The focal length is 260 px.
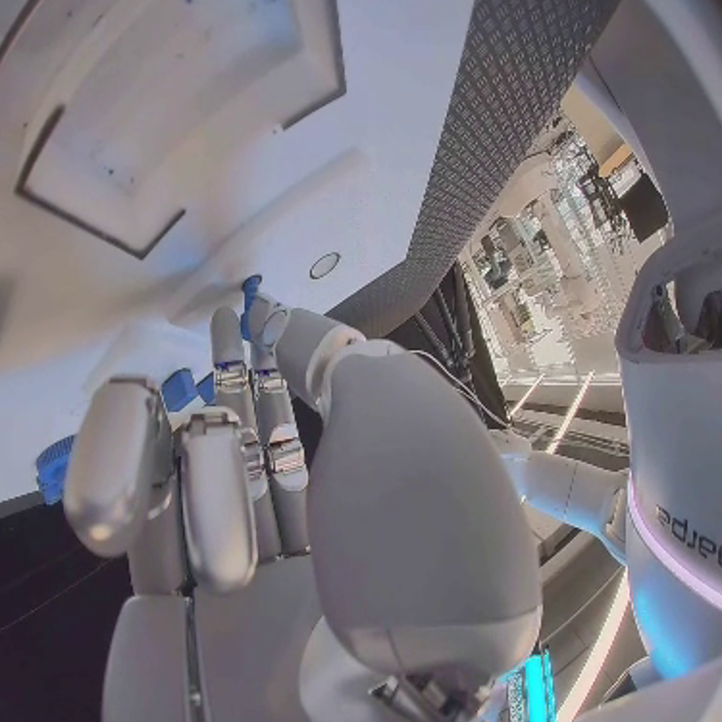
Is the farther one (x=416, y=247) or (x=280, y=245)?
(x=416, y=247)

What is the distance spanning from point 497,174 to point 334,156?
176mm

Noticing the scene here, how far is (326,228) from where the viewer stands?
0.451 feet

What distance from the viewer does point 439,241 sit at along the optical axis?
0.29m

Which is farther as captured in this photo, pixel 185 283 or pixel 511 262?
pixel 511 262

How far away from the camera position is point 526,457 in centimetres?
42.8

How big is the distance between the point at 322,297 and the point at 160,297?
0.451 ft

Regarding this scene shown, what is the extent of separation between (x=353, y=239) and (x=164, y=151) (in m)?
0.14

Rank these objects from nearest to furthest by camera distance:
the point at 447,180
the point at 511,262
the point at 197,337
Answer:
1. the point at 197,337
2. the point at 447,180
3. the point at 511,262

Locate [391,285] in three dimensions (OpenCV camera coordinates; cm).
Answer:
(4.1, -7.9, 33.8)

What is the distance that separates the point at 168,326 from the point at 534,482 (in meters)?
0.55

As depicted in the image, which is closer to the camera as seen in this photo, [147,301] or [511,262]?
[147,301]

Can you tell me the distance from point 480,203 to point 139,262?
0.28 meters

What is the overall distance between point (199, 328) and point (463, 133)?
0.18 metres

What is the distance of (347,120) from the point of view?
0.09 metres

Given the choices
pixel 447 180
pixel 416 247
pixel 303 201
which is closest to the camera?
pixel 303 201

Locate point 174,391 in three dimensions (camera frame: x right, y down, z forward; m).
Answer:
(-0.123, 0.014, 0.143)

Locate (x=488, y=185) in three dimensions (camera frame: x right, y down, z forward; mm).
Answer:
(118, -129, 207)

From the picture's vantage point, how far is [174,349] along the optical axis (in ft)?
0.42

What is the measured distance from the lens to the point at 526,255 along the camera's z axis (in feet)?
9.42

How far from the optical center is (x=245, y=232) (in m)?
0.10

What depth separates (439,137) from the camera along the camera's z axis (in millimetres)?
126

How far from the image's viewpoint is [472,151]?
6.10 inches
